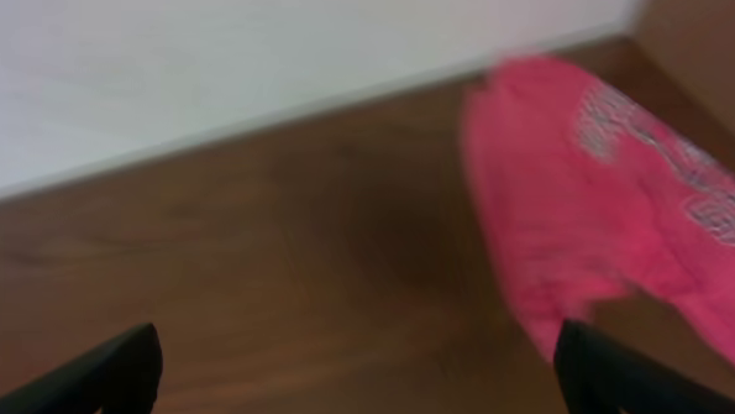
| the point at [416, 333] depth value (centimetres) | 39 |
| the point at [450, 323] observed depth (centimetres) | 40 |
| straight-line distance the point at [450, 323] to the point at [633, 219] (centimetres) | 23 |
